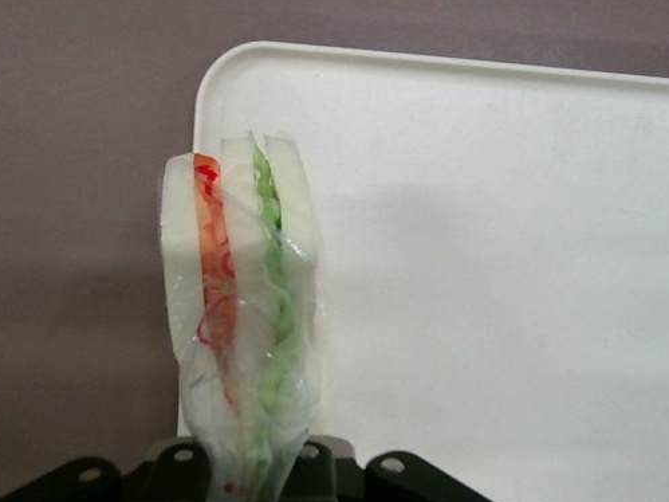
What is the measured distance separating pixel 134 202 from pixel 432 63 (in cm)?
17.2

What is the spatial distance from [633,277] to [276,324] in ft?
0.755

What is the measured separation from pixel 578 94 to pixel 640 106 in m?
0.033

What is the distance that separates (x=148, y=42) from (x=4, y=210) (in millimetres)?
121

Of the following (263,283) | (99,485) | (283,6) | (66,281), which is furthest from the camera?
(66,281)

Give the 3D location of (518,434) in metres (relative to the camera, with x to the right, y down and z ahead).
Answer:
(0.102, 0.102, 0.294)

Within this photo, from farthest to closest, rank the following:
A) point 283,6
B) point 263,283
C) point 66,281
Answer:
point 66,281, point 283,6, point 263,283

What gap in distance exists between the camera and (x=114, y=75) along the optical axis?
26.8 centimetres

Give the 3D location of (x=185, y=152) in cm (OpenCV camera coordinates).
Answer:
(-7.9, -5.2, 27.4)

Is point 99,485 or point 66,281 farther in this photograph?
point 66,281

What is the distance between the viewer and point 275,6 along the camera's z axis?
0.862ft

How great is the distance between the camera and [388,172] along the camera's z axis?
27.2cm

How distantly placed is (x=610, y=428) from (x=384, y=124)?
0.212 metres

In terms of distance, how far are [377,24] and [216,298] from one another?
190 mm

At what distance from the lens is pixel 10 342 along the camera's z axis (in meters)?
0.290

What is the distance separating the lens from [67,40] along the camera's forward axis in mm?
266

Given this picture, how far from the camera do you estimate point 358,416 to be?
290 mm

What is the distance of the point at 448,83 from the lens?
0.266 metres

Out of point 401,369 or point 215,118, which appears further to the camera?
point 401,369

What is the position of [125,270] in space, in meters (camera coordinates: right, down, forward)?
(-0.115, 0.011, 0.284)

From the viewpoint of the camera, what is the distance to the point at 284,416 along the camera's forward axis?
13.0 cm

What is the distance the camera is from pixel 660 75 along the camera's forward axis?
268 millimetres
